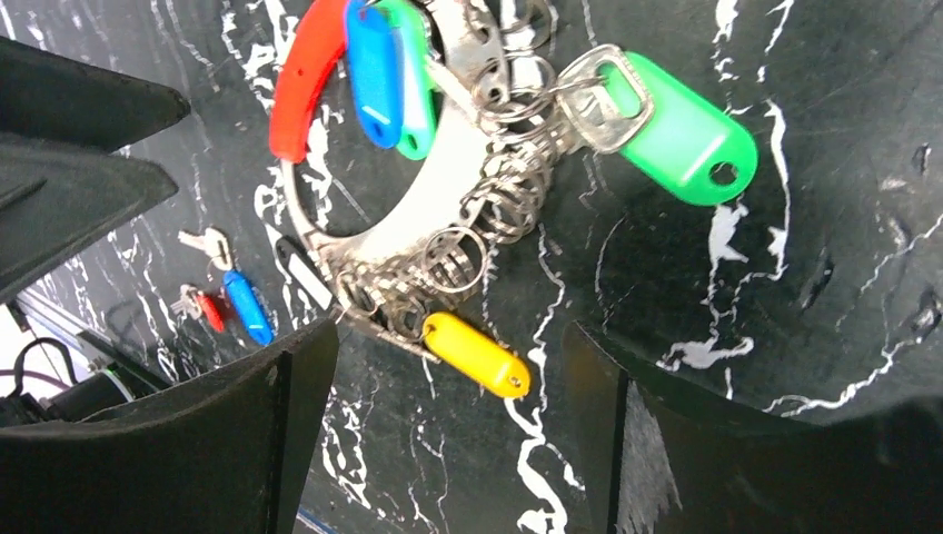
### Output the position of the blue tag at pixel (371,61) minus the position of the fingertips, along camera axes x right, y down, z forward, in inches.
(-0.9, -3.2, -0.1)

